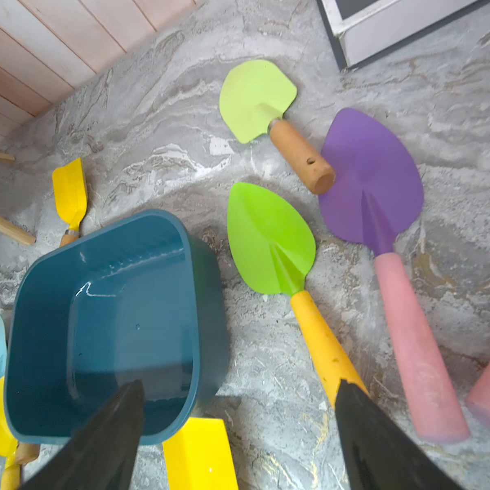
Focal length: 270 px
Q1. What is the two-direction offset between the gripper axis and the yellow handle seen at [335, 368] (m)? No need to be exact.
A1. 0.06 m to the right, then 0.06 m down

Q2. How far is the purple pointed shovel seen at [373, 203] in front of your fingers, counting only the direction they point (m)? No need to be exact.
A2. 0.14 m

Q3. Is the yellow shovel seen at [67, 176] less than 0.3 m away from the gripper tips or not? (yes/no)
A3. No

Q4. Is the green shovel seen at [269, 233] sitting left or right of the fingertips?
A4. Right

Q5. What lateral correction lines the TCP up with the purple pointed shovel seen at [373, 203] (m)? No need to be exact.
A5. 0.10 m to the right

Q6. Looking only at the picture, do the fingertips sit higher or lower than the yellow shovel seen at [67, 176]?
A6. Lower

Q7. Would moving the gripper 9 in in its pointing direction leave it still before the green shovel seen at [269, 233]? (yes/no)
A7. No

